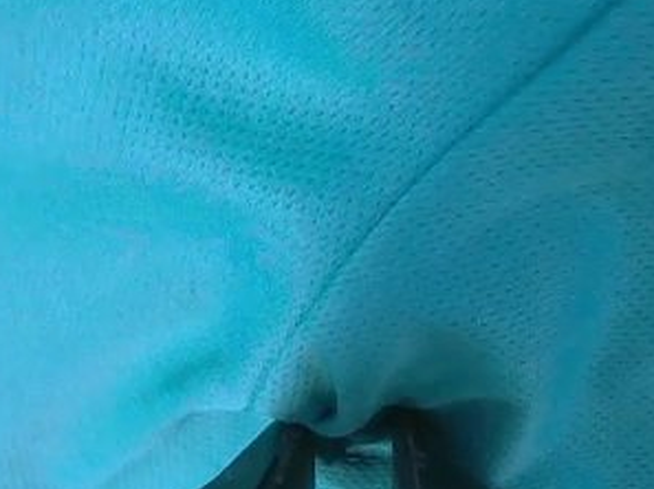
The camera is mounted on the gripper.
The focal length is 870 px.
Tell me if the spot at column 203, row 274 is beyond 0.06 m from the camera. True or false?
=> true
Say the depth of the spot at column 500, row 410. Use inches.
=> about 5.2 in
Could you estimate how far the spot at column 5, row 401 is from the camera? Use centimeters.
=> about 16.4 cm
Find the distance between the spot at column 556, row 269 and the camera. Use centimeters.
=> about 12.1 cm
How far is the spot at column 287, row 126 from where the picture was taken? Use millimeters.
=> about 119 mm
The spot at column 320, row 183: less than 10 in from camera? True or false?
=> true
